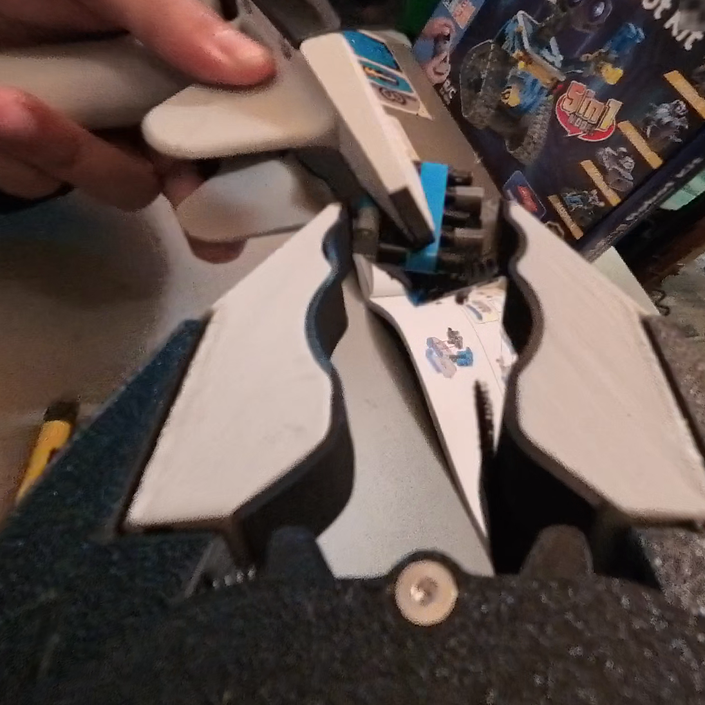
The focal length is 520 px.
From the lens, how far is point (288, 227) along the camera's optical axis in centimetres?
16.4

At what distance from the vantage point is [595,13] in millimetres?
353

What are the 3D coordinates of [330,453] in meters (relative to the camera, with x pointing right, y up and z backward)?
(-0.002, -0.013, -0.075)

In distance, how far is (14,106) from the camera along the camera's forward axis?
0.475 feet

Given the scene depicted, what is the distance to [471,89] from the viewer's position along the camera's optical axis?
0.48 meters

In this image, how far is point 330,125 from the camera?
0.13 m

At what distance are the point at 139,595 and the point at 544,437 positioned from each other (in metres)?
0.05

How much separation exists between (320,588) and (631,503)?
37 millimetres

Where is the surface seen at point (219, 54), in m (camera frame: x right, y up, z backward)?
(-0.035, 0.081, -0.134)

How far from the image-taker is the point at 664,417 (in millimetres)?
71

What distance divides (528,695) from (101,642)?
0.04m

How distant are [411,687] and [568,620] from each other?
1.6cm

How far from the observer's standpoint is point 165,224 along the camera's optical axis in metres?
0.25

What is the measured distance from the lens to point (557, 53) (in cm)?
38.8

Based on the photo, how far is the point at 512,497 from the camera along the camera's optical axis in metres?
0.08

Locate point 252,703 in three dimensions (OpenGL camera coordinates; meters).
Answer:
(-0.008, -0.029, -0.052)
